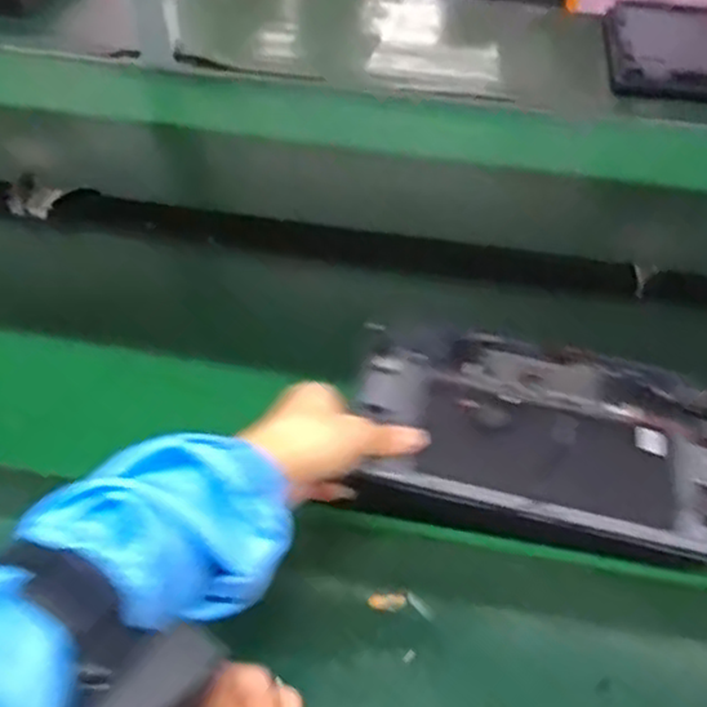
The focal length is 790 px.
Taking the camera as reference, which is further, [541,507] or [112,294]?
[112,294]

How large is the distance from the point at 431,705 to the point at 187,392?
33.6 cm

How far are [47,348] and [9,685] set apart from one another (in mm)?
417

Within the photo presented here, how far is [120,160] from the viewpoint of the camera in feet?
4.73

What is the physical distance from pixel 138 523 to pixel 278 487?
0.242 feet

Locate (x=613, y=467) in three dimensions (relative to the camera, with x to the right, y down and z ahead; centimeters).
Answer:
(17.7, 8.0, 52.2)

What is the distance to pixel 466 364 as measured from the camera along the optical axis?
573 millimetres

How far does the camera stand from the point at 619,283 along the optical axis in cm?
72.0

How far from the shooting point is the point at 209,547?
1.233ft

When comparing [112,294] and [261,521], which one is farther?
[112,294]

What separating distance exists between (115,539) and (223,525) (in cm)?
5.4

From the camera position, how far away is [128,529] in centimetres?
35.8

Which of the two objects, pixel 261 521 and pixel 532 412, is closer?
pixel 261 521

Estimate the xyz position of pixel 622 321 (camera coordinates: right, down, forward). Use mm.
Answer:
(243, -25, 707)

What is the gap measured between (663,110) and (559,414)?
61.3cm

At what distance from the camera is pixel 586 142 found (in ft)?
3.31

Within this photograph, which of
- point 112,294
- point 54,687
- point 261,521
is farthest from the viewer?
point 112,294

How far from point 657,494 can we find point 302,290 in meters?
0.41

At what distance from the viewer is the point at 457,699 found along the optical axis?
434mm

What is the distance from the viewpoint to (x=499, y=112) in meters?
1.02

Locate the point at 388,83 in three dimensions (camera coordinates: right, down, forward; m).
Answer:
(0.047, -0.328, 1.019)

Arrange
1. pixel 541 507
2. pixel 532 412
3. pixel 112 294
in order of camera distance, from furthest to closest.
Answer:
pixel 112 294 > pixel 532 412 > pixel 541 507

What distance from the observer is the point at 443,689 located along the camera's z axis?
0.44 metres
